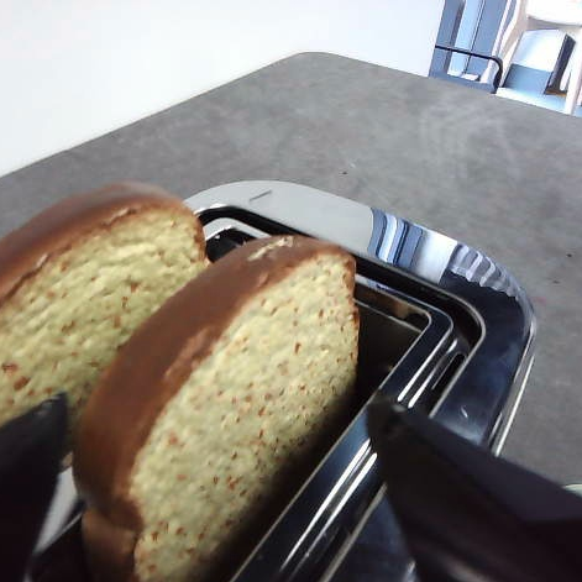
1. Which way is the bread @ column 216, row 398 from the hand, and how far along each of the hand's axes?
Left: 0.0cm / up: 0.2cm / forward: 0.3cm.
